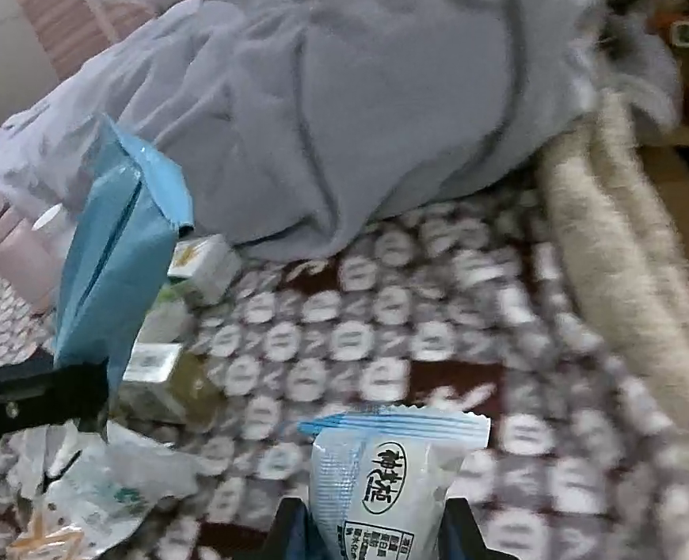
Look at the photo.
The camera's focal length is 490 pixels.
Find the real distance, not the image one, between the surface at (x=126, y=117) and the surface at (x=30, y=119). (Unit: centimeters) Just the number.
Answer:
50.2
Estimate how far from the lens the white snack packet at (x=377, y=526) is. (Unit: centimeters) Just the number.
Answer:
9.2
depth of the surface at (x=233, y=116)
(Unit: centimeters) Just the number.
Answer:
33.7
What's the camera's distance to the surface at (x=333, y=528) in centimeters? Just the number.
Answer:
9.6
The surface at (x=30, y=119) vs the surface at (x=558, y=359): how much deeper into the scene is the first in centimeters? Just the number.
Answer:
48.9
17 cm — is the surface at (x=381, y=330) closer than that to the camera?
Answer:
no
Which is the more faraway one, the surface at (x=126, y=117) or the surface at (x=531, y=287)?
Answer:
surface at (x=126, y=117)
